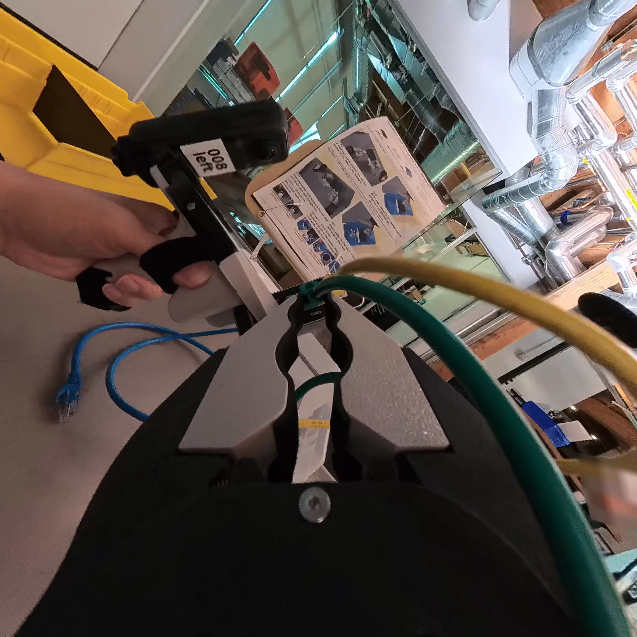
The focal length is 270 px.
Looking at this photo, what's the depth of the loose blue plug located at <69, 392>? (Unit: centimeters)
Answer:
around 22.0cm
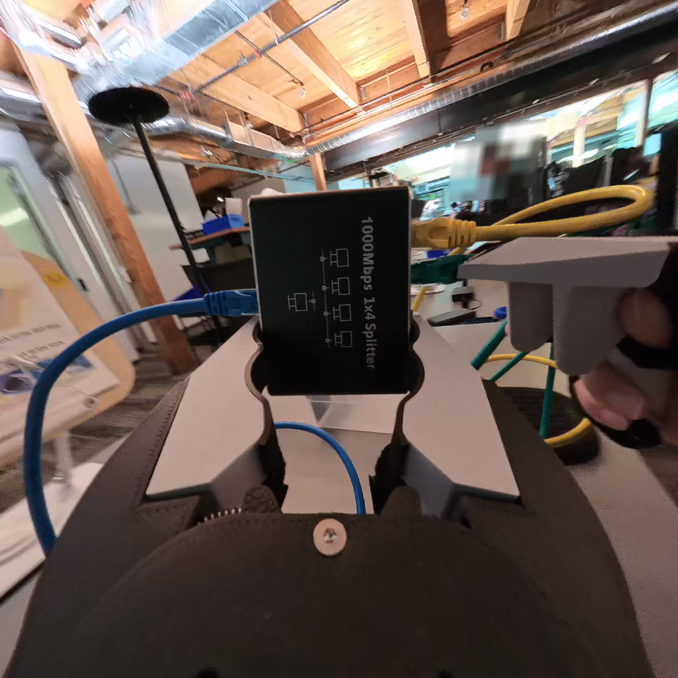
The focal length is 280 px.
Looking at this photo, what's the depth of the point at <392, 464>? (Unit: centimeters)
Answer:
around 7.9cm
